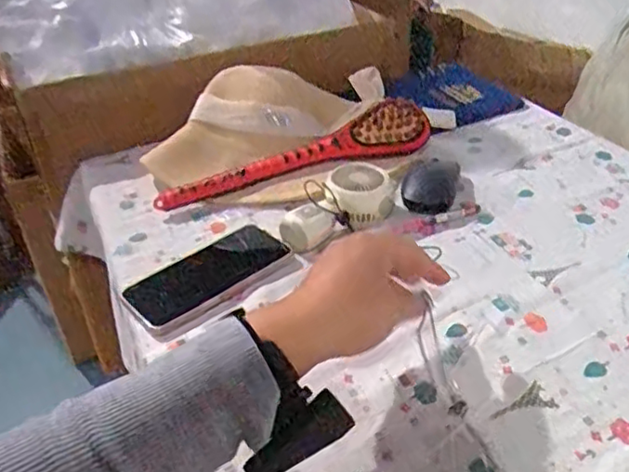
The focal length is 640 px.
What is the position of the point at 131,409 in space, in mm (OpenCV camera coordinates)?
(-101, 96, 353)

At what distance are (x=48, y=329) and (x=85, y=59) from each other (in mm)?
1435

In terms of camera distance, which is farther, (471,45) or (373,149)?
(471,45)

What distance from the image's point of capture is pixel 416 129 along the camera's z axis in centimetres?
78.2

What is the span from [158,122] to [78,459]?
33.67 inches

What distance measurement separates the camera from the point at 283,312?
387mm

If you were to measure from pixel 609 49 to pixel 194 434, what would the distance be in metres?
1.164

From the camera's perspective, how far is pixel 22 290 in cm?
205.5

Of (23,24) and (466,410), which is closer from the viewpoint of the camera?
(466,410)

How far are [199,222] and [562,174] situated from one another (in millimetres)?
422

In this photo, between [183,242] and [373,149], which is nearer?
[183,242]

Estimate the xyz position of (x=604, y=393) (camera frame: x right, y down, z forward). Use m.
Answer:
(0.215, 0.117, 0.468)

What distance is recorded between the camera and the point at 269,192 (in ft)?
2.396

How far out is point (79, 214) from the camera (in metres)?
0.856

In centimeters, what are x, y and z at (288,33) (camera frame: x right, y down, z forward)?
(-4.1, -32.0, 100.6)

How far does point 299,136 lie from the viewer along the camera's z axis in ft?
2.699

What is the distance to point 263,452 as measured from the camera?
387 mm

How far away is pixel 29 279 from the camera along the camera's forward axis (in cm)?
206.5

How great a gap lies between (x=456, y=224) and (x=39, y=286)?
1.758 metres

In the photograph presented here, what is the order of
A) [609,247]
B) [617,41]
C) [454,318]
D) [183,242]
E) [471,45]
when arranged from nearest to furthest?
[454,318], [609,247], [183,242], [617,41], [471,45]

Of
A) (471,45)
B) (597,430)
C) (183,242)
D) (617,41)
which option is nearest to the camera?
(597,430)

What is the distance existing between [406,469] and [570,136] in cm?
55.3

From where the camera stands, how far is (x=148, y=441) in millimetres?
342
